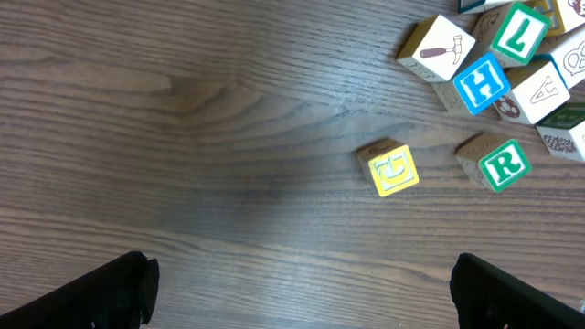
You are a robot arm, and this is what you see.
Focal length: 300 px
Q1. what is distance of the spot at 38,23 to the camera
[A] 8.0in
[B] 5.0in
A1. A

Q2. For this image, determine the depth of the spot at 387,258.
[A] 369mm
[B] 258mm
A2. B

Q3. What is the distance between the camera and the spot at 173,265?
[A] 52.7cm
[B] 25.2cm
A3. B

